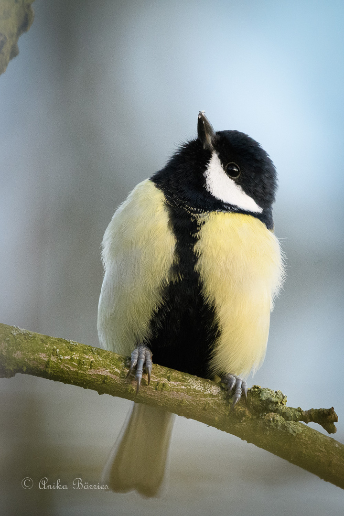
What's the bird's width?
A grasp on the bird requires a jaw opening of about 57 millimeters.
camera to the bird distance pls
The camera sees the bird at a depth of 164 millimeters.
